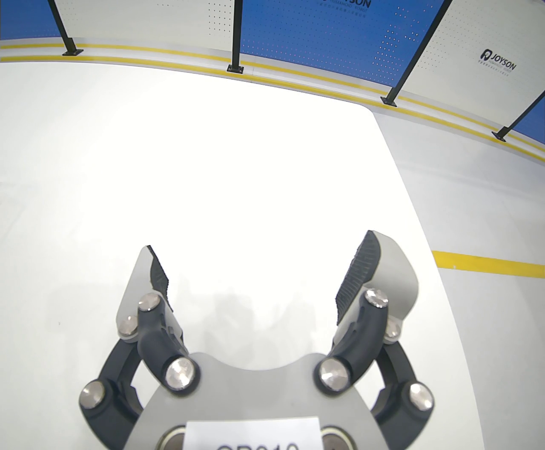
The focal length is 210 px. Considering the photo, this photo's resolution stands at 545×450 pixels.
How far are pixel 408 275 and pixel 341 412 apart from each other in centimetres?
5.7

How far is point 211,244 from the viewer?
0.223 meters

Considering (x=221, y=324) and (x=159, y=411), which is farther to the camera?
(x=221, y=324)

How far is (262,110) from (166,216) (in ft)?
0.885

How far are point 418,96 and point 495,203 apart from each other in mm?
1244

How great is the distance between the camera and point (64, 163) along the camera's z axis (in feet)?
0.818

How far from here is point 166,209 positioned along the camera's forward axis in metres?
0.238

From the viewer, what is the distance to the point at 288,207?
268 millimetres

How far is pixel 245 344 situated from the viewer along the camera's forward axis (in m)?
0.175

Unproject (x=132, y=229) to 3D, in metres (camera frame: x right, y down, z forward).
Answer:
(-0.147, 0.015, 0.217)

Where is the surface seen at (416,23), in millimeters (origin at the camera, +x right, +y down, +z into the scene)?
(1130, -1483, 1457)

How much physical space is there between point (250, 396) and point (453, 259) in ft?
4.942

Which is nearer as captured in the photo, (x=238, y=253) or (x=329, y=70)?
(x=238, y=253)

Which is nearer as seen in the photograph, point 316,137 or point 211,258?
point 211,258

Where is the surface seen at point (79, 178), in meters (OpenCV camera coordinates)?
(-0.233, -0.045, 0.242)

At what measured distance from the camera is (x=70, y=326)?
16.0cm

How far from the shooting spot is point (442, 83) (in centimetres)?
185.2

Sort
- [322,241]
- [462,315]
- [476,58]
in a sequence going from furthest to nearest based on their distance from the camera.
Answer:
[476,58]
[462,315]
[322,241]

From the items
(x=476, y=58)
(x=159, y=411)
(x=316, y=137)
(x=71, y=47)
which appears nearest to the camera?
(x=159, y=411)

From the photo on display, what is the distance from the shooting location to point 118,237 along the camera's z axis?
20.9 centimetres

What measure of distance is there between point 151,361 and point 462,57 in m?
2.741

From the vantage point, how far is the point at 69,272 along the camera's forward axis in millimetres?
183

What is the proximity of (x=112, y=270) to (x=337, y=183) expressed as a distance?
29.6 centimetres
